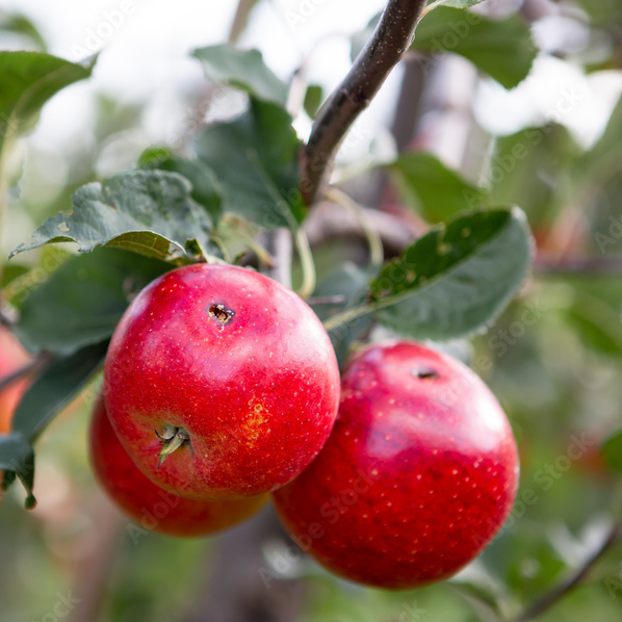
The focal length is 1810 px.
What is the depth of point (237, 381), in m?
0.42
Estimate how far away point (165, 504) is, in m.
0.49
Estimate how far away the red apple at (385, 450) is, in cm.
45.5
